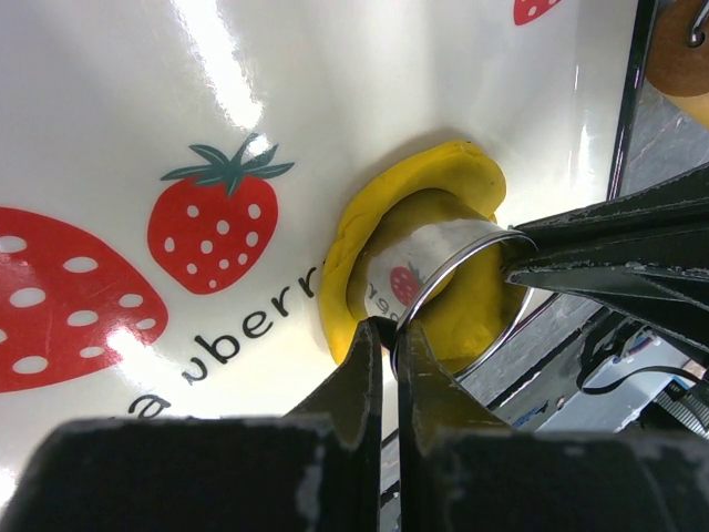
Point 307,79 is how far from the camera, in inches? Close to 4.3 inches.
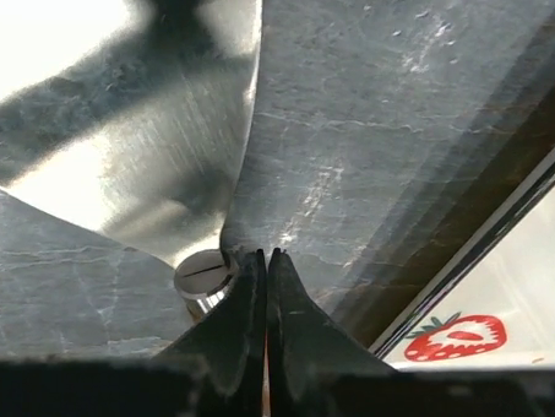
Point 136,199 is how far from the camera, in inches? Close to 5.2 inches.
